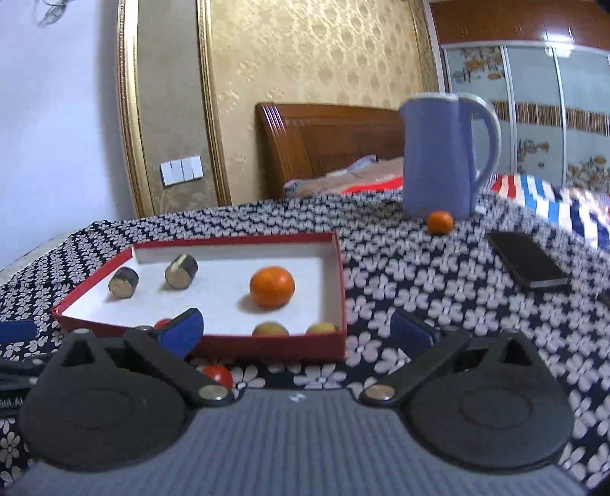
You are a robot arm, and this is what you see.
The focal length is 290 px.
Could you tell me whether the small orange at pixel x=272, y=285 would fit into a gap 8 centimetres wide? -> Yes.
